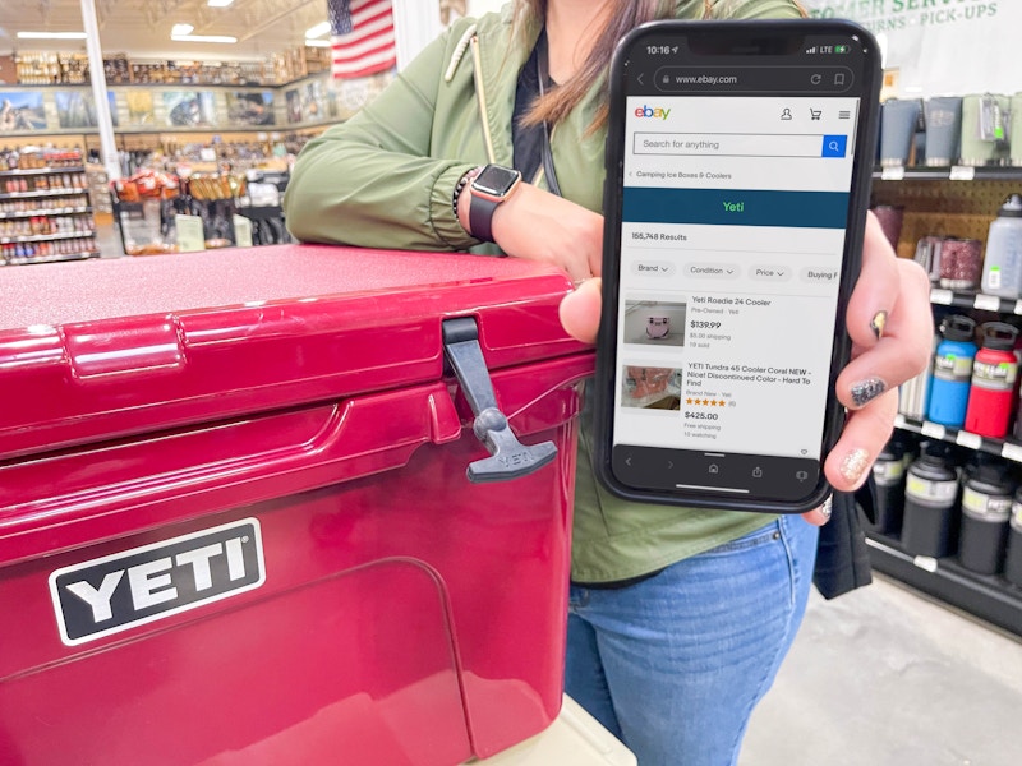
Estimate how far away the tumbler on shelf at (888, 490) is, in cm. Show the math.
Endpoints: (896, 432), (884, 535)
True span ≈ 33.5 cm
Span in the image = √((896 - 884)² + (535 - 432)²) = 104 px
Focal length ≈ 790 px
Distance = focal length × true span / span in the image = 790 × 33.5 / 104 = 254.5 cm
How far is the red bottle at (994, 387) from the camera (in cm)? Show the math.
Endpoints: (1003, 322), (986, 438)
True span ≈ 32.7 cm
Span in the image = √((1003 - 986)² + (438 - 322)²) = 117 px
Distance = focal length × true span / span in the image = 790 × 32.7 / 117 = 220.8 cm
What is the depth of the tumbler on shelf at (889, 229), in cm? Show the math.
Endpoints: (872, 207), (896, 250)
True span ≈ 15.3 cm
Span in the image = √((896 - 872)² + (250 - 207)²) = 49 px
Distance = focal length × true span / span in the image = 790 × 15.3 / 49 = 246.7 cm
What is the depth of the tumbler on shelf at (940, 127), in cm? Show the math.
Endpoints: (943, 96), (943, 167)
True span ≈ 20.0 cm
Span in the image = 167 - 96 = 71 px
Distance = focal length × true span / span in the image = 790 × 20.0 / 71 = 222.5 cm
